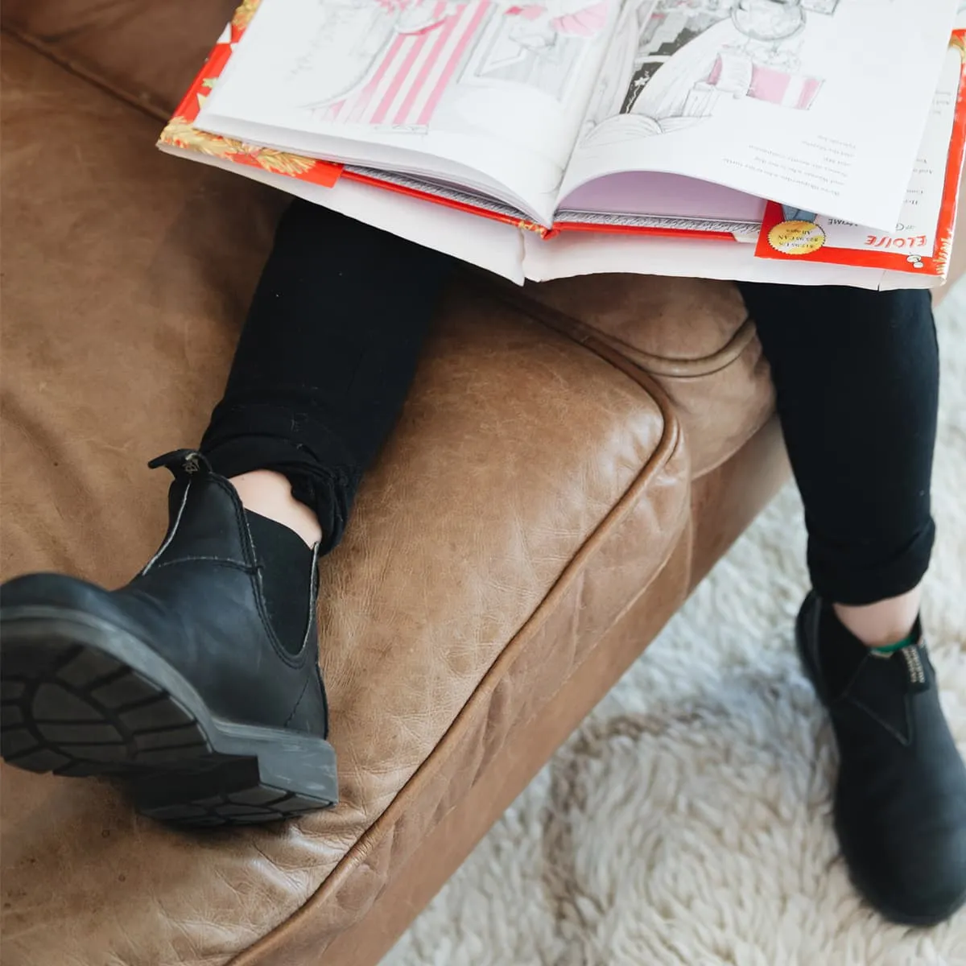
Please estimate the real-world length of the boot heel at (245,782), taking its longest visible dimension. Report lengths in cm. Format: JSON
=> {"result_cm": 9.1}
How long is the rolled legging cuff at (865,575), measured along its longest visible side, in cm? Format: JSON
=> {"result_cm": 7.2}
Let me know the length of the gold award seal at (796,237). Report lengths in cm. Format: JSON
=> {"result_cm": 2.8}
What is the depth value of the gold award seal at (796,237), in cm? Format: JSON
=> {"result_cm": 83.9}
